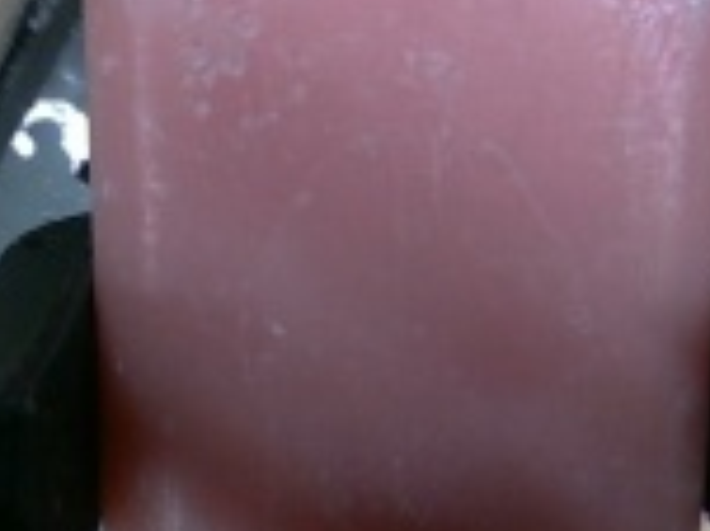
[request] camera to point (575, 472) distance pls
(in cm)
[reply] Point (575, 472) sits 8.2 cm from the camera.
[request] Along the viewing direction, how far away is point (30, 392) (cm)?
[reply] Along the camera's viewing axis, point (30, 392) is 6.8 cm out.
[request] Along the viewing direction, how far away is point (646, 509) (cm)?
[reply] The depth of point (646, 509) is 8.4 cm.
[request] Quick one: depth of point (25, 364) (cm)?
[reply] In this image, the depth of point (25, 364) is roughly 7.1 cm.
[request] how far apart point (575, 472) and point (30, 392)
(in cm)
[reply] The real-world distance between point (575, 472) and point (30, 392) is approximately 4.2 cm.
